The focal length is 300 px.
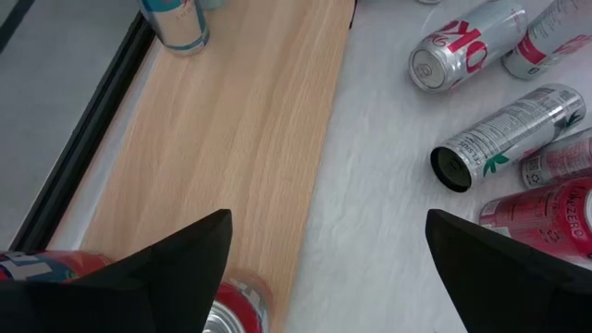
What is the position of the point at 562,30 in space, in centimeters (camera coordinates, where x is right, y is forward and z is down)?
(26.6, 29.9, -14.0)

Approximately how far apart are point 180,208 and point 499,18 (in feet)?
1.257

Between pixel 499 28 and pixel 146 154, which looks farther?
pixel 499 28

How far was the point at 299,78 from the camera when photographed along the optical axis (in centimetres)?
31.3

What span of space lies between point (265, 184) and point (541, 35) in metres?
0.334

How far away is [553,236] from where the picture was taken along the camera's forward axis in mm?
233

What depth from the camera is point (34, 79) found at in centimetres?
127.5

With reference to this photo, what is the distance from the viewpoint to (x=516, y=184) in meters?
0.336

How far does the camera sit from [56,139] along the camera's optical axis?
1.207 meters

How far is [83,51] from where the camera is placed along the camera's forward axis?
1.318 metres

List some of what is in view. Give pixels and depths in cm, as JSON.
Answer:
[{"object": "red can", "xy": [231, 310], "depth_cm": 14.4}]

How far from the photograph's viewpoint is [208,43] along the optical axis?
0.321 meters

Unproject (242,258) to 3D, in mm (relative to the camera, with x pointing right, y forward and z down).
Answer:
(-48, 260, 77)

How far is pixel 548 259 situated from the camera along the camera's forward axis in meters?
0.067

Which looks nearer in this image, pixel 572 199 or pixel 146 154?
pixel 572 199

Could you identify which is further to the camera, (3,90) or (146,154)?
(3,90)

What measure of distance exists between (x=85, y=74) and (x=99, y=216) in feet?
4.414
